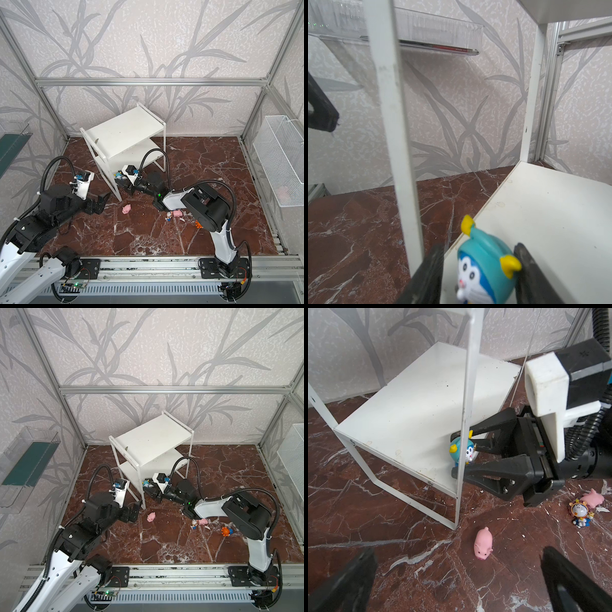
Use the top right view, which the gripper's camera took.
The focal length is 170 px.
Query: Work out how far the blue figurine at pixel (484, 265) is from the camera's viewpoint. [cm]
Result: approximately 7.1 centimetres
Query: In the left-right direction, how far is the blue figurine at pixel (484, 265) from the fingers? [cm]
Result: right: 0.5 centimetres
